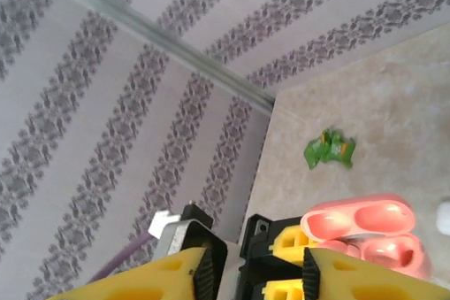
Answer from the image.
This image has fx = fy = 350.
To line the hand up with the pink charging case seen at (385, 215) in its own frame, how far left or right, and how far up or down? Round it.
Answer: right 7 centimeters / down 4 centimeters
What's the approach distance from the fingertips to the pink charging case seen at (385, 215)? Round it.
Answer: around 7 centimeters
